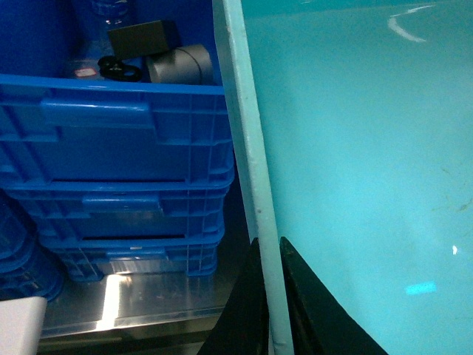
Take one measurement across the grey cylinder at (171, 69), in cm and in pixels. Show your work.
Real size ≈ 10.6 cm
Opposite edges: (149, 73), (211, 63)
Apparent size = √((211 - 149)² + (73 - 63)²) = 63 px
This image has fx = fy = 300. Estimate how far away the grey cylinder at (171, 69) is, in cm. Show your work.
Distance from the camera = focal length · real size / apparent size = 300 · 10.6 / 63 = 50.5 cm
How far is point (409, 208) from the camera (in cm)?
17.0
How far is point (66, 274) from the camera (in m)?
0.590
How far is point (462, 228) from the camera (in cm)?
17.1
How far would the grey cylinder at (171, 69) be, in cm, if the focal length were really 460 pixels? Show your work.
Distance from the camera = focal length · real size / apparent size = 460 · 10.6 / 63 = 77.4 cm
